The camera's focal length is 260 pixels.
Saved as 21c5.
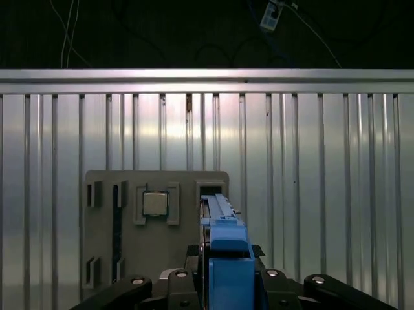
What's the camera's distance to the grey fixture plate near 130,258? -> 36.9 cm
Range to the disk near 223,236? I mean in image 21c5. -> 12.3 cm
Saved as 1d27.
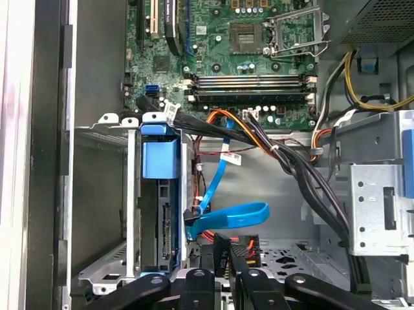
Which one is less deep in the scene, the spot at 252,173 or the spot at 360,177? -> the spot at 360,177
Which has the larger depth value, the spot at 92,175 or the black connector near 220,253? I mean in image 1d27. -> the spot at 92,175
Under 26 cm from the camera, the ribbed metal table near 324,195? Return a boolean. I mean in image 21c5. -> false
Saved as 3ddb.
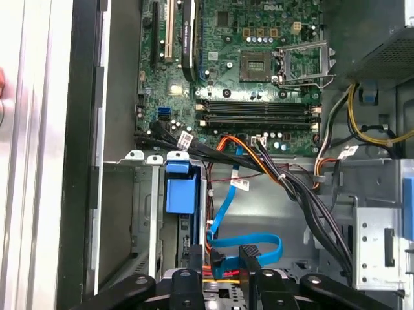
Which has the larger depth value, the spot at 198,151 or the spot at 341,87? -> the spot at 341,87
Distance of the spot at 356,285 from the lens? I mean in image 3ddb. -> 18.8 cm
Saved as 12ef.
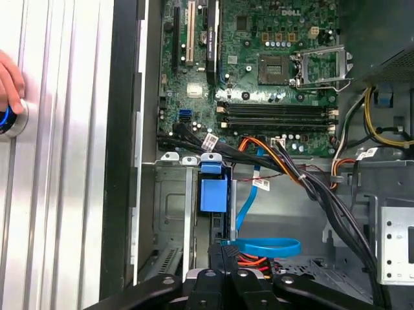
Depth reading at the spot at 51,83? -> 38.6 cm
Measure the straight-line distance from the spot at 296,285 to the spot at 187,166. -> 13.0 cm
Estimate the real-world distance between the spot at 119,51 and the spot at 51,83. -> 25.0 cm
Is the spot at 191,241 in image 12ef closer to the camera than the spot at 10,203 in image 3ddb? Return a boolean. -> true
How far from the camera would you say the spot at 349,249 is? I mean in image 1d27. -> 17.4 cm
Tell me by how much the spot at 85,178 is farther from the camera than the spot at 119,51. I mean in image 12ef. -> 17.6 cm
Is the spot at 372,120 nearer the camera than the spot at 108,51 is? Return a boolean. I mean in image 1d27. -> true
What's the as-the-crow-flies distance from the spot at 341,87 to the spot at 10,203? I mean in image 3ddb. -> 48.8 cm
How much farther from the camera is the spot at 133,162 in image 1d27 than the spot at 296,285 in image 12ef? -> 8.2 cm
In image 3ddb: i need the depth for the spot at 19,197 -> 36.4 cm
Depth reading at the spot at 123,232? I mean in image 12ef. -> 19.5 cm
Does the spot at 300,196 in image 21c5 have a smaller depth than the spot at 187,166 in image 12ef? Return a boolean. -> false
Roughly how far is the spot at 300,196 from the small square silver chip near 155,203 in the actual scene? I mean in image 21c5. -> 21.6 cm
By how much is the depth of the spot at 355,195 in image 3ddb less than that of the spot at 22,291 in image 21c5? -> 11.8 cm
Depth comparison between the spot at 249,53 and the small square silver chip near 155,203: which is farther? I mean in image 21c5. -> the spot at 249,53
